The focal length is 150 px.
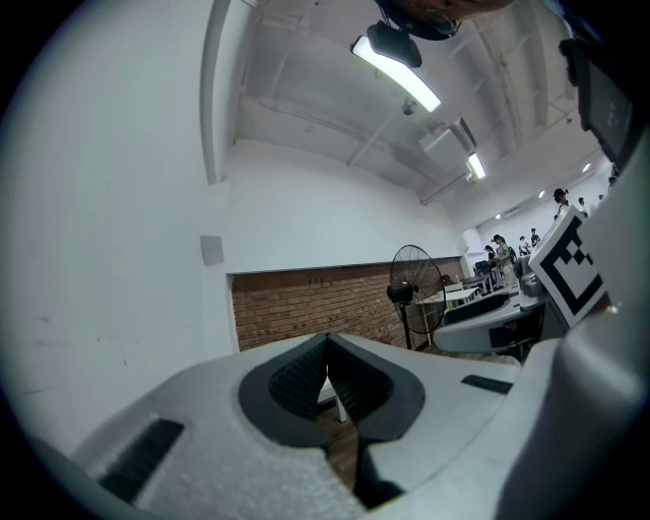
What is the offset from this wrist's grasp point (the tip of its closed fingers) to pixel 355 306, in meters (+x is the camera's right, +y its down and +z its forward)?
(0.338, 0.512, 1.546)

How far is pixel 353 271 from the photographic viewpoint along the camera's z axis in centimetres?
181.8

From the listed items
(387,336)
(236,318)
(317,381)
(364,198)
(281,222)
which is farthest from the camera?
(364,198)

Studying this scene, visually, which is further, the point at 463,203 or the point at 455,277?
the point at 463,203

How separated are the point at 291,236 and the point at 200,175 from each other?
0.911m

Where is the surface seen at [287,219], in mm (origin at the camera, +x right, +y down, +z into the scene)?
(-372, -363, 1485)

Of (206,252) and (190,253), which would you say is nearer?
(190,253)

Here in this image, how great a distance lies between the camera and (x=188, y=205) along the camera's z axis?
667 millimetres

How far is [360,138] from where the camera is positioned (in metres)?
1.937

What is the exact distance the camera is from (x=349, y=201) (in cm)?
202.7

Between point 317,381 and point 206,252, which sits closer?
point 317,381

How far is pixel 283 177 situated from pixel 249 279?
1.222m

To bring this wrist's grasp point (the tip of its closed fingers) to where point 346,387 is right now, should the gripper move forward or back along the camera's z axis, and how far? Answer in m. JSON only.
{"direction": "back", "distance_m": 0.031}

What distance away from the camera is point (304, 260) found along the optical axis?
141.4 centimetres

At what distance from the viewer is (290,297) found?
4.540ft

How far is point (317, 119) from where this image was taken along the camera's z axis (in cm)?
161.5

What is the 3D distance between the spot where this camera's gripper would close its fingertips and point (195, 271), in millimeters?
1052

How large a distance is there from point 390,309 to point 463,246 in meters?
4.000

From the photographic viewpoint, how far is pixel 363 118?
1703 mm

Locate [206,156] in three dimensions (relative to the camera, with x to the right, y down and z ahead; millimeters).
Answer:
(-842, -706, 812)

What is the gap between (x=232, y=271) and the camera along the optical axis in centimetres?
109.4

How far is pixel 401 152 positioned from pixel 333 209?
1.915m

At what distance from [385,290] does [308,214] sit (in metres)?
1.382

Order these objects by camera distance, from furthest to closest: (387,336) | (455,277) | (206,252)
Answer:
(455,277) > (387,336) > (206,252)

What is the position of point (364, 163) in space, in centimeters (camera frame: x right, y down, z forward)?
(69.0, -165.5, 243.3)

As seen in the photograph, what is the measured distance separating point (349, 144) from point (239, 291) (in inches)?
96.59

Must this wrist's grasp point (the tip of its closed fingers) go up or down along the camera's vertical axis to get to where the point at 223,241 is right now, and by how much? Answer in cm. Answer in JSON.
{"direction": "up", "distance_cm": 17.0}
